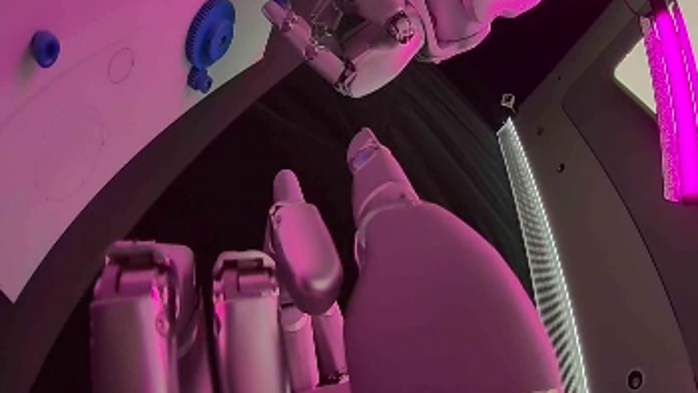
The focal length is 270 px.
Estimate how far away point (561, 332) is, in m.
1.343
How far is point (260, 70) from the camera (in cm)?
40.2
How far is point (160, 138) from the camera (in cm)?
24.0
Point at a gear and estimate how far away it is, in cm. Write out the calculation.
Pixel: (210, 32)
Edge pixels: (193, 67), (226, 1)
Size in pixels = sqrt((226 - 193)**2 + (67 - 1)**2) = 74 px
True size ~ 5.9 cm
Distance = focal length * true size / size in pixels = 270 * 5.9 / 74 = 21.5 cm
